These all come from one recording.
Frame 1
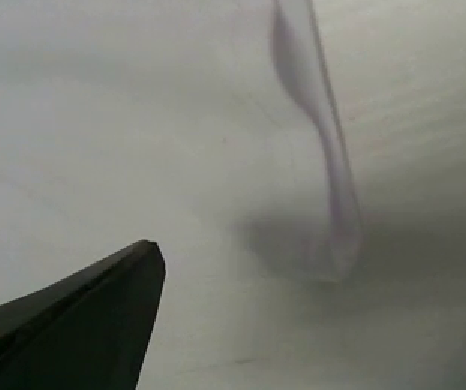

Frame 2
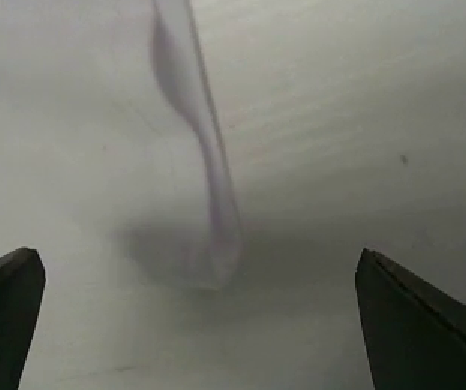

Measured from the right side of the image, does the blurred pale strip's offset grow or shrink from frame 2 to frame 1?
shrink
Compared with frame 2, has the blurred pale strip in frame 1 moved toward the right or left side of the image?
right
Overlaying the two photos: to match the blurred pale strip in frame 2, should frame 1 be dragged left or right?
left
